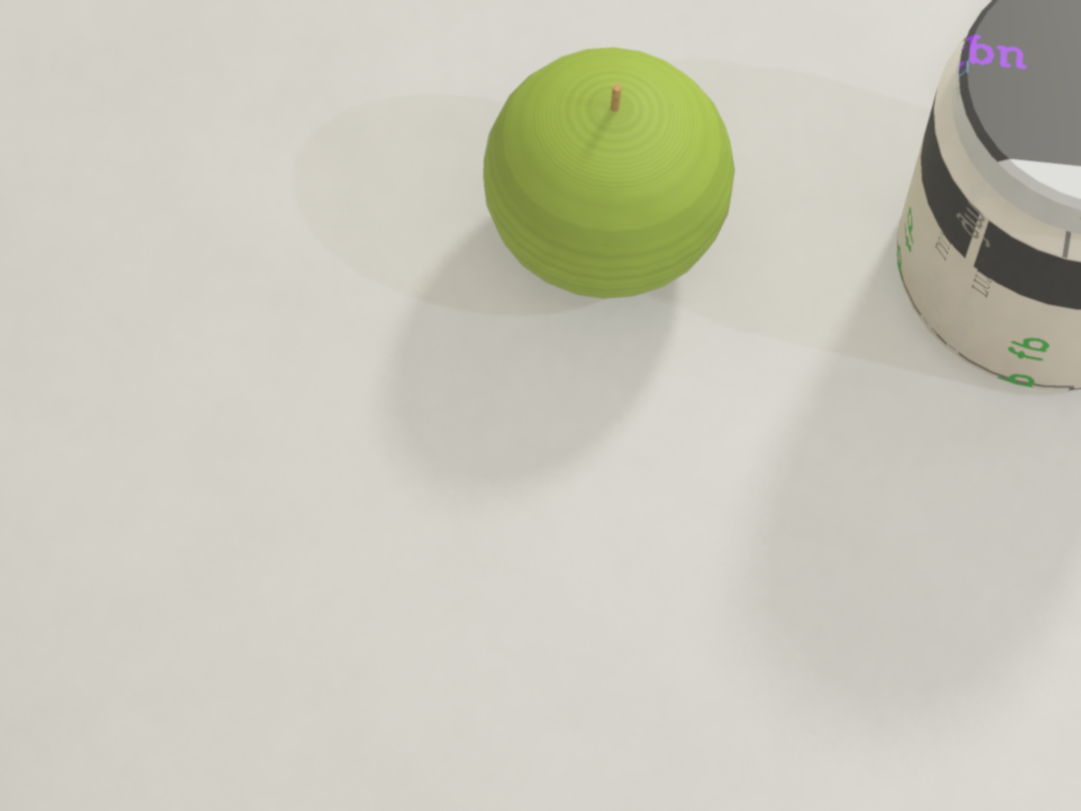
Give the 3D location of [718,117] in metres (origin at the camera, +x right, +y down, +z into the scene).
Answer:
(0.050, -0.081, 0.761)

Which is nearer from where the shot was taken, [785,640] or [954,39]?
[785,640]

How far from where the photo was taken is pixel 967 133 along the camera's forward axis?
28.06 inches

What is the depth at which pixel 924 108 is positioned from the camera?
82.5 centimetres

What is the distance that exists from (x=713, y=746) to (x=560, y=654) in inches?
1.91

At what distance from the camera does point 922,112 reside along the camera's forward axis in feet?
2.704

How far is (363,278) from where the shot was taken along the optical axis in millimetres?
790

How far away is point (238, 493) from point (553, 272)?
0.108m

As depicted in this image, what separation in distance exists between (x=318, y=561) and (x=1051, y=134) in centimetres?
23.0

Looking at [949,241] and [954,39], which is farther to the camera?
[954,39]

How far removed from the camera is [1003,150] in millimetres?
703

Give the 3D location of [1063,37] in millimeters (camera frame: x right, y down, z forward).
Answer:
(140, -98, 720)

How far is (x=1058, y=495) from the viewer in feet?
2.507

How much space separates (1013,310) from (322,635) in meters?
0.210

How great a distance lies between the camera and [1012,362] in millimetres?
764

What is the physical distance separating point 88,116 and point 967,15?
0.273m

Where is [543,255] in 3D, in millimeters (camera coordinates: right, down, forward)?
(1, -42, 752)

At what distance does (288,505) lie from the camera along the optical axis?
29.73 inches

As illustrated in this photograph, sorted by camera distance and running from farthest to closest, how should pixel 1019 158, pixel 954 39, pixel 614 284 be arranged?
pixel 954 39, pixel 614 284, pixel 1019 158

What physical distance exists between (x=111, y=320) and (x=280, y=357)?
5.1cm

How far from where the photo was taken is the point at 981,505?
0.762 metres

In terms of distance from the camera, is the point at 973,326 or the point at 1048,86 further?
the point at 973,326

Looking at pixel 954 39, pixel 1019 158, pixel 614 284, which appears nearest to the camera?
pixel 1019 158
